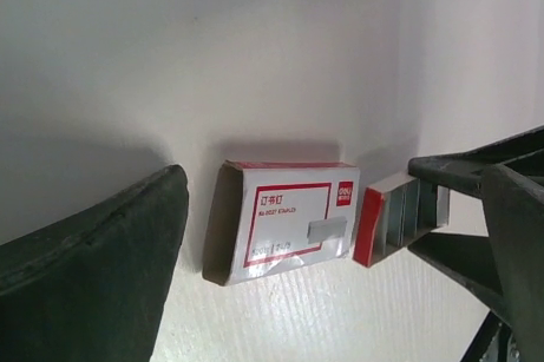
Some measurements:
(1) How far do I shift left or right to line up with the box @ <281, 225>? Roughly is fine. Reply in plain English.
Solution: Centering the tool tip on the box @ <281, 225> calls for a sideways translation of 2cm to the left.
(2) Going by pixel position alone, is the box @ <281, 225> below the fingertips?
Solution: Yes.
